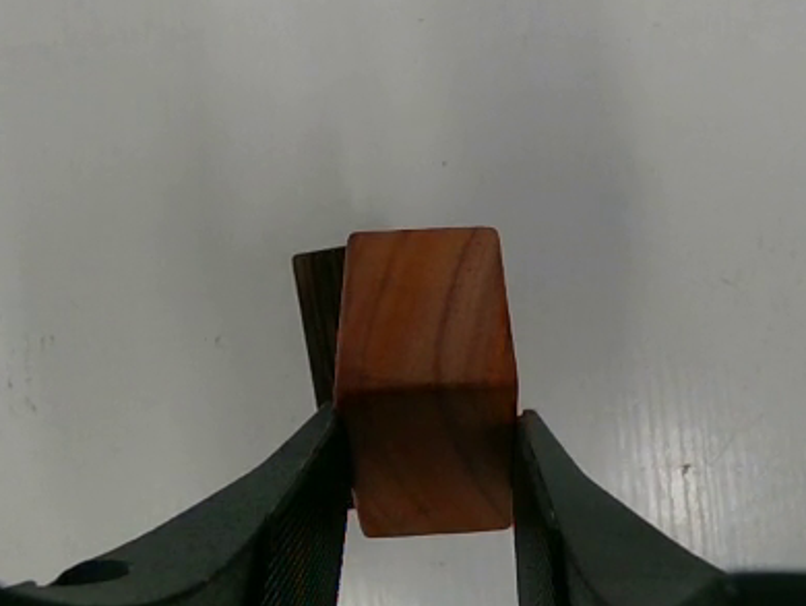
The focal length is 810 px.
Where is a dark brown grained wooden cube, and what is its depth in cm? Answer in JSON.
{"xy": [428, 371], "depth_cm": 13.2}
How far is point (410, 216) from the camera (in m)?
0.274
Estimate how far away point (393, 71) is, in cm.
27.7
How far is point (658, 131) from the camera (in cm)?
27.9
